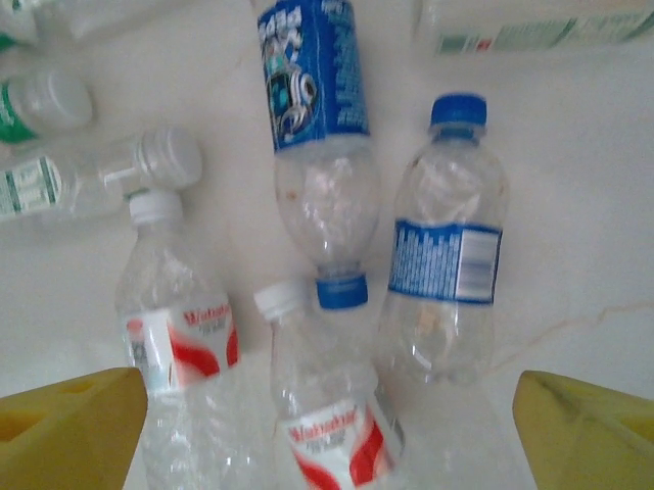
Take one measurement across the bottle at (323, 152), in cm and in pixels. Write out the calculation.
Physical size ≈ 5.2 cm
Edge pixels: (276, 158), (369, 148)
Apparent size = √((369 − 276)² + (158 − 148)²) = 94 px
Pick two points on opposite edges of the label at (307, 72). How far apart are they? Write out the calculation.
Physical size ≈ 5.2 cm
Edge pixels: (265, 78), (358, 66)
Apparent size = √((358 − 265)² + (78 − 66)²) = 94 px
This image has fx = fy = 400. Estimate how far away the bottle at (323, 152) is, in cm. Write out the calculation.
Depth = focal length × physical size / apparent size = 400 × 5.2 / 94 = 22.1 cm
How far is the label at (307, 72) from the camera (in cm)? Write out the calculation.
Depth = focal length × physical size / apparent size = 400 × 5.2 / 94 = 22.1 cm
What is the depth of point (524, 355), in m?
0.25
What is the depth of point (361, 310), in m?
0.27
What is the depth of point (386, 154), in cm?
26.1
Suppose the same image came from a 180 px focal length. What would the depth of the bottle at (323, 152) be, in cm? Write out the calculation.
Depth = focal length × physical size / apparent size = 180 × 5.2 / 94 = 10.0 cm
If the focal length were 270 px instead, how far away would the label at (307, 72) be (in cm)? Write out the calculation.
Depth = focal length × physical size / apparent size = 270 × 5.2 / 94 = 14.9 cm
